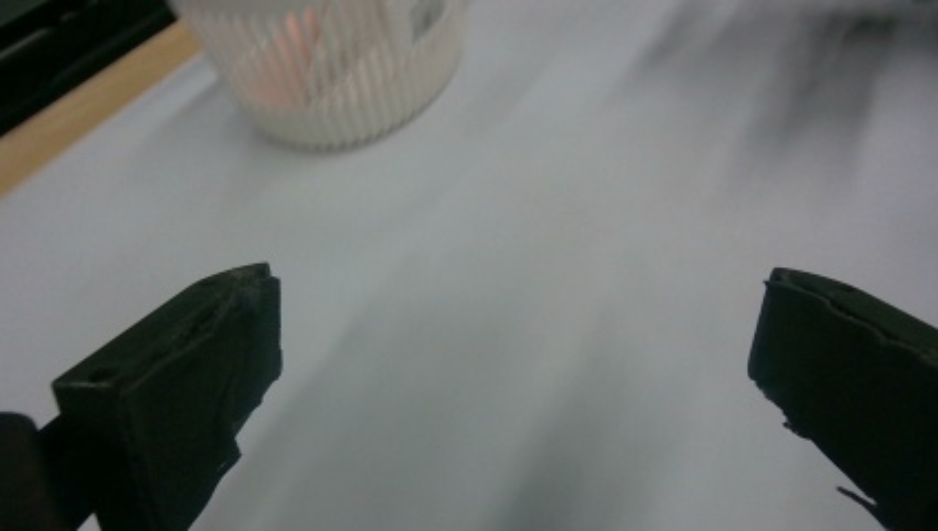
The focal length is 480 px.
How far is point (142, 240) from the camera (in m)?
0.26
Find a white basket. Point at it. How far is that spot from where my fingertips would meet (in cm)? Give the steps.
Where the fingertips would meet: at (509, 297), depth: about 11.4 cm
White basket: at (332, 65), depth: about 23.0 cm
Ahead = object depth - fingertip depth = 23.0 - 11.4 = 11.6 cm
Right of the fingertips: about -7.5 cm
Down from the fingertips: about -10.4 cm
Total distance = sqrt(ahead^2 + right^2 + down^2) = sqrt(11.6^2 + (-7.5)^2 + (-10.4)^2) = 17.3 cm
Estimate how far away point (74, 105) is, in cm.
34.3
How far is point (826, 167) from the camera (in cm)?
23.9
